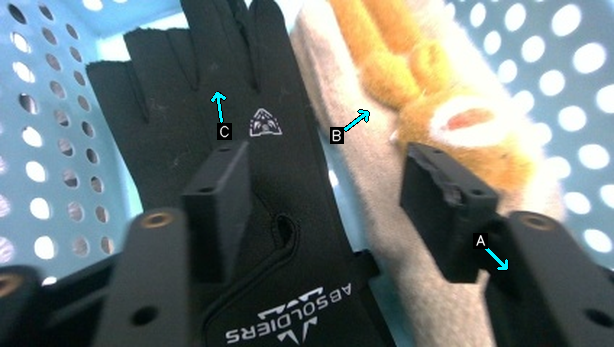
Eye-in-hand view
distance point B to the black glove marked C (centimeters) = 6
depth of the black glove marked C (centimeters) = 14
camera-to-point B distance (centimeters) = 13
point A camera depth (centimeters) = 7
